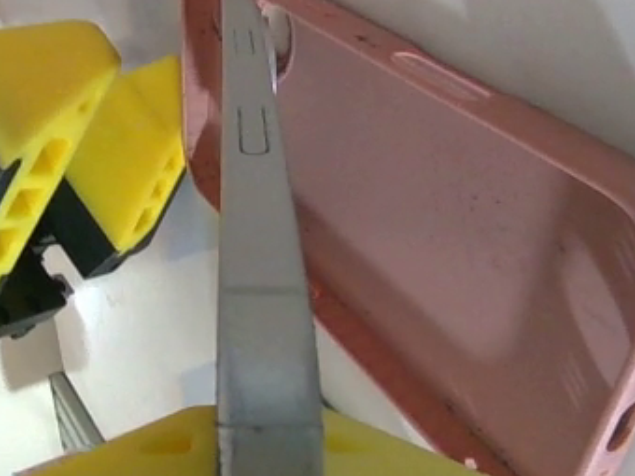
[request] how far away is the pink case at 464,279 from the camera in this shot
Use centimetres. Answer in JSON.
[reply] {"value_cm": 15.0}
[request] Estimate how far from the lens the phone at 260,279 is. Use centimetres. Answer in JSON.
[reply] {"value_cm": 6.9}
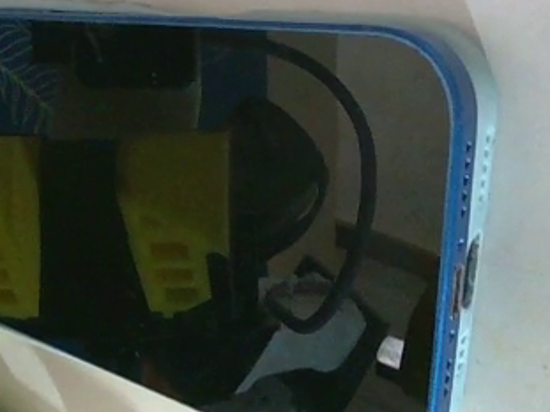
[request] how far away is the spot at 305,255 from the camera in this shot
Use centimetres. Answer in JSON.
[reply] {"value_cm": 11.7}
[request] Estimate how far from the lens the phone at 170,214 is. Use centimetres. Answer in JSON.
[reply] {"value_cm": 13.2}
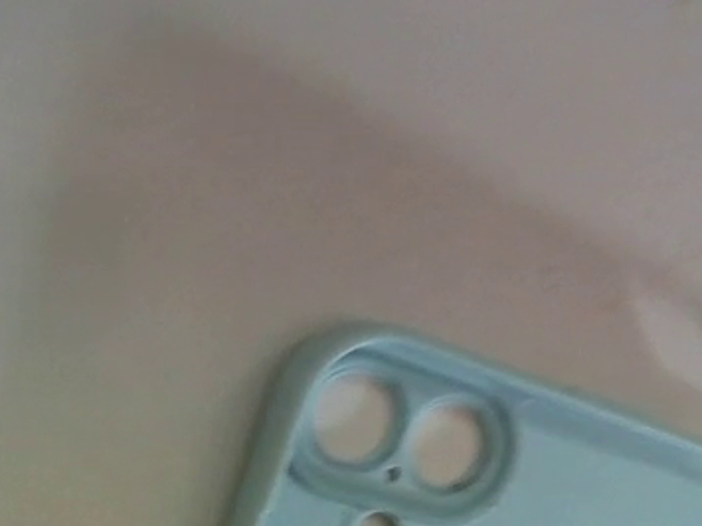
[request] how far away is the spot at 376,101 from the camera in this shot
Use centimetres. Answer in JSON.
[reply] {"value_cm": 12.3}
[request] Estimate how far from the lens the spot at 356,4 is. Use centimetres. Answer in JSON.
[reply] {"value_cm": 12.2}
